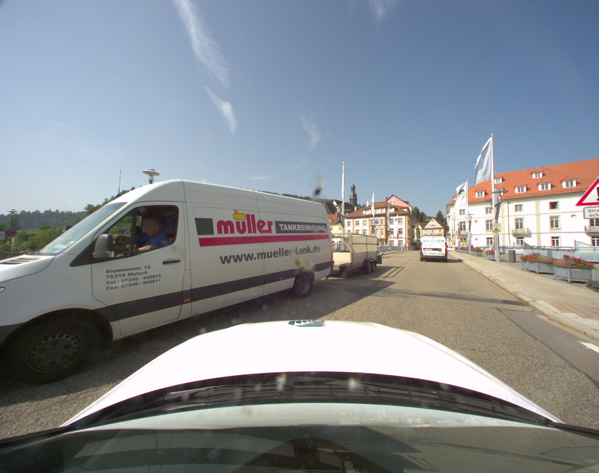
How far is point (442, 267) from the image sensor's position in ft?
40.7

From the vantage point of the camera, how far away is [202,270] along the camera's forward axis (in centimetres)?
376

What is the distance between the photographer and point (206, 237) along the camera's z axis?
3884 millimetres

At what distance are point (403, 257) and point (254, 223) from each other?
1872cm

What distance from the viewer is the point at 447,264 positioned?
14.2 m

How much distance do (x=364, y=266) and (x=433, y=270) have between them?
12.3 feet

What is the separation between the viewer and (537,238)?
1651 inches

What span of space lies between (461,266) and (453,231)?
40851mm

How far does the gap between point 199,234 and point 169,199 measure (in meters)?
0.69

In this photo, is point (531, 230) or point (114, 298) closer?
point (114, 298)

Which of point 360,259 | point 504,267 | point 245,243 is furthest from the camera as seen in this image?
point 504,267

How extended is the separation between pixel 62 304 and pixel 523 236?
60.7 metres

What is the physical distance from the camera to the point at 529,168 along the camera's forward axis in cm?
4814

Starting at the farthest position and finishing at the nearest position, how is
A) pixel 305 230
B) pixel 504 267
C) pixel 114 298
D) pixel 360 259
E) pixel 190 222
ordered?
1. pixel 504 267
2. pixel 360 259
3. pixel 305 230
4. pixel 190 222
5. pixel 114 298

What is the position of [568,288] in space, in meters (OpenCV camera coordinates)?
(7.24, 1.43, 6.12)

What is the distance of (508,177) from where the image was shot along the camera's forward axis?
48.9m

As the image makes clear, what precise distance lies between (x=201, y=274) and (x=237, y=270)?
71cm

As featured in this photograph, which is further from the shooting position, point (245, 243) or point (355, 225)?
point (355, 225)

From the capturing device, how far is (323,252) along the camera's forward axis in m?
6.63

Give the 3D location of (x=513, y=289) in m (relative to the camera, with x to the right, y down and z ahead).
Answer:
(5.74, 1.46, 6.13)

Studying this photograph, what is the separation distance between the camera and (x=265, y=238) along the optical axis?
489 centimetres

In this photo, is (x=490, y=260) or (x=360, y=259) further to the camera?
(x=490, y=260)

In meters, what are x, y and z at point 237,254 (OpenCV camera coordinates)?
(-1.27, 0.36, 4.29)
